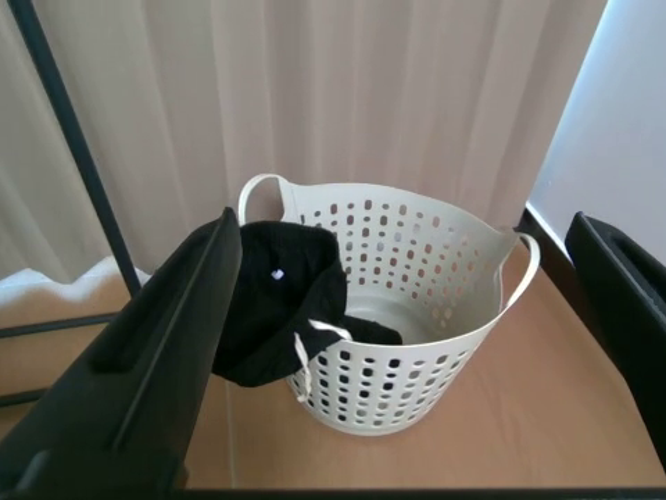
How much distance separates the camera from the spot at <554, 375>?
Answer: 929 millimeters
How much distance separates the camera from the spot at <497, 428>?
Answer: 839 millimeters
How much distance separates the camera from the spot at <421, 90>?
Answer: 928 millimeters
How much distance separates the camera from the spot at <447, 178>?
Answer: 1114 millimeters
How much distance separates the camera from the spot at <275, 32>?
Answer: 797 millimeters
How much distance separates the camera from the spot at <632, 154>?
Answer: 870 millimeters
